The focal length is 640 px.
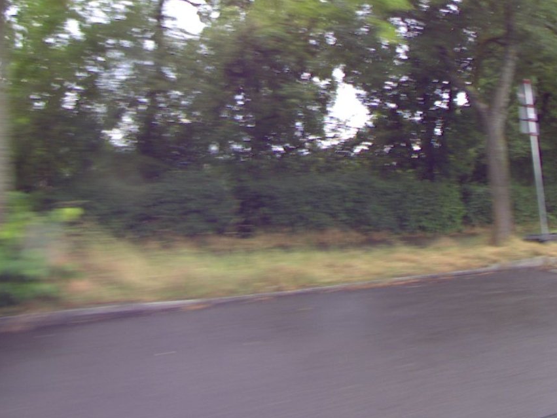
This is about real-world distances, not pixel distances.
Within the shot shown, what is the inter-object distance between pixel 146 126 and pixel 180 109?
2.68ft

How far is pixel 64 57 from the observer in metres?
10.5

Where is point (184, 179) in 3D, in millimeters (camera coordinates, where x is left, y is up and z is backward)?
(1789, 536, -12086)

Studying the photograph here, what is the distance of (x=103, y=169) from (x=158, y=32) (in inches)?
116

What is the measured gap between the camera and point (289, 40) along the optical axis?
15.2 metres

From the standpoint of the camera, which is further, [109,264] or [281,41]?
[281,41]

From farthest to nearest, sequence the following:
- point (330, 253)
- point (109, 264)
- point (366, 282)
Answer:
point (330, 253) > point (366, 282) > point (109, 264)

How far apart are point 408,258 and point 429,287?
46.5 inches

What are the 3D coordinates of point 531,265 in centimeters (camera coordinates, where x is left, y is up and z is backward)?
(-387, -82, -1040)

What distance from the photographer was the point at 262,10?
1090cm

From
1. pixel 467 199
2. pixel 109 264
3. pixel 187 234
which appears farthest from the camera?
pixel 467 199

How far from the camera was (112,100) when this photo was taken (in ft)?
38.6

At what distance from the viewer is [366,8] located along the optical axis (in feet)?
31.2

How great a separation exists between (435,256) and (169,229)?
4.75 m

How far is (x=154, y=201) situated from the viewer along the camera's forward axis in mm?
11964

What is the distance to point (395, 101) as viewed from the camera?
17.1m

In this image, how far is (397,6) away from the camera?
359 inches

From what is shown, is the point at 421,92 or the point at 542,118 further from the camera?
the point at 542,118

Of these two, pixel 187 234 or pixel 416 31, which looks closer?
pixel 416 31

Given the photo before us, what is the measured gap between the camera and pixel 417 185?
15.3 metres

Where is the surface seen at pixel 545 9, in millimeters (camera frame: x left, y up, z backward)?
(-4990, 3608, -12337)

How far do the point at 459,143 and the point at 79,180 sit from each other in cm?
976

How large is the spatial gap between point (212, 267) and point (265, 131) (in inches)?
251
